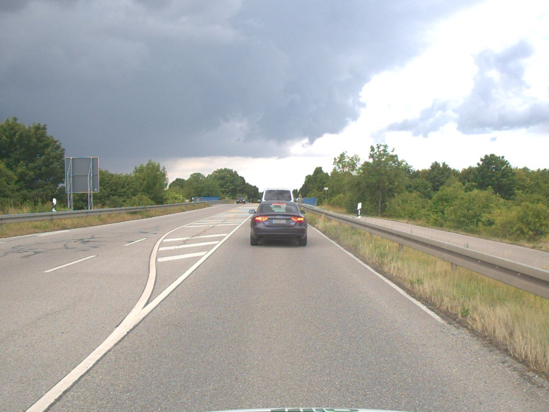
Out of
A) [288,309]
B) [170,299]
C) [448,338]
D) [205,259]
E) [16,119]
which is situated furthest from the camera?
[16,119]

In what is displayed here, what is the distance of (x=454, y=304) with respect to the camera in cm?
746

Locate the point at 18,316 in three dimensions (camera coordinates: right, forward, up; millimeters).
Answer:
(-3260, 7115, -1334)

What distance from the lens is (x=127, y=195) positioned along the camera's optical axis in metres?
57.3

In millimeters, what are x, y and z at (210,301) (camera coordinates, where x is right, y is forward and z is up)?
(-940, 8200, -1343)

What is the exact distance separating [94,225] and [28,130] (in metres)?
23.5

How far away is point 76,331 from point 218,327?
5.21ft

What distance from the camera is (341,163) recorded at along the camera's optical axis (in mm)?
61733

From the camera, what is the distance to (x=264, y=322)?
6.82m

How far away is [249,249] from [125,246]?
149 inches

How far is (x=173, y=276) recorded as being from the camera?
35.0ft

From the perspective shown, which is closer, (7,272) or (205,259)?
(7,272)

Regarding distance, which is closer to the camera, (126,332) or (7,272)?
(126,332)

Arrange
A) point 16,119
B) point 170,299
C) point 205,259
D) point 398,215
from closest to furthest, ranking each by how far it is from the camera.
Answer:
point 170,299 → point 205,259 → point 398,215 → point 16,119

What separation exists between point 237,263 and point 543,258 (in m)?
8.58

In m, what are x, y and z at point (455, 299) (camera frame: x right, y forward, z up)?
(2.49, 7.56, -1.23)

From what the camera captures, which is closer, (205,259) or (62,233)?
(205,259)

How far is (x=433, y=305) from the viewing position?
7.85 m

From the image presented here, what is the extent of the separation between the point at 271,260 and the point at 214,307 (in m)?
5.69

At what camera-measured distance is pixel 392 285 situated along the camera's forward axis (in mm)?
9697

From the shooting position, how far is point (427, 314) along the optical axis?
24.4 feet

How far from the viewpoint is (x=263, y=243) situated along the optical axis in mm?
18450

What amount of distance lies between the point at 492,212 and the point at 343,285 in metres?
16.5
